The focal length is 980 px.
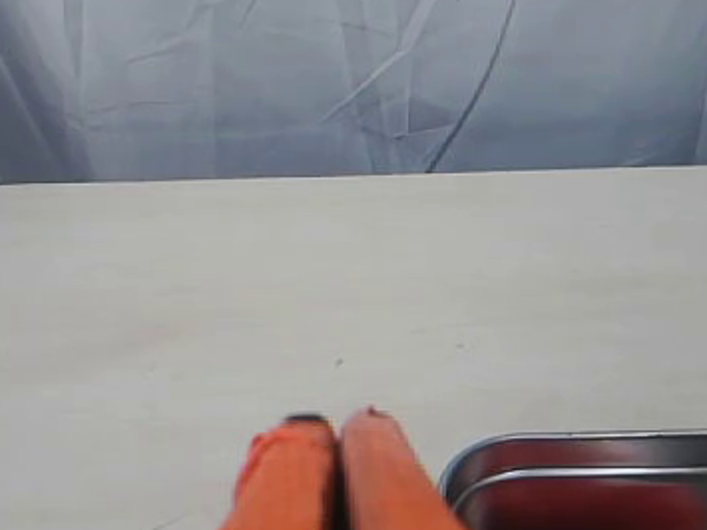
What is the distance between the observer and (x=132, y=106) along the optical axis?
0.748 m

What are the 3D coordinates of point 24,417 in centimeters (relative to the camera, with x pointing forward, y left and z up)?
(44.7, 15.0, -6.9)

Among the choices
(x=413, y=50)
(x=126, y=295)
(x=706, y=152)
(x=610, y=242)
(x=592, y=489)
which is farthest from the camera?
(x=706, y=152)

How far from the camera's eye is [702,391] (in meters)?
0.483

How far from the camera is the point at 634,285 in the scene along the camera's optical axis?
570 millimetres

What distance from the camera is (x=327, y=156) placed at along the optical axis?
78.7cm

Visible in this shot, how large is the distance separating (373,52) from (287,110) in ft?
0.264

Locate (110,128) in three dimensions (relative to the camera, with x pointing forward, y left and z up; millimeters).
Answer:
(756, 189, 106)

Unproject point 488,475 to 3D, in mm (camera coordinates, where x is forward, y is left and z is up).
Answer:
(341, -46, -72)

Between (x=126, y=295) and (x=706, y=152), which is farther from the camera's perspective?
(x=706, y=152)

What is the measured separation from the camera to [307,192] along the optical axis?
26.38 inches

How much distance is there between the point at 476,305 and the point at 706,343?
0.390ft

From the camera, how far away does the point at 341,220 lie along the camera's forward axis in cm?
63.2

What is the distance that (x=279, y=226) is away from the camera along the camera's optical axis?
62.4 centimetres

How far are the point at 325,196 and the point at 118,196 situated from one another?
5.50 inches

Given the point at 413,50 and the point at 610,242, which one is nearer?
the point at 610,242

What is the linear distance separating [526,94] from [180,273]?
352 mm

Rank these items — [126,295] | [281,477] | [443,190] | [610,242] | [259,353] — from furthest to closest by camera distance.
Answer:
[443,190] > [610,242] > [126,295] > [259,353] > [281,477]

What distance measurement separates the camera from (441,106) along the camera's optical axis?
30.69 inches

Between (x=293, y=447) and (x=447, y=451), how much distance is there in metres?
0.338

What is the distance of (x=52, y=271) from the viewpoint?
56.2 cm

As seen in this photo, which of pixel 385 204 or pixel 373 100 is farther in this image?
pixel 373 100

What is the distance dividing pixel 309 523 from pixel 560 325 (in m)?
0.455
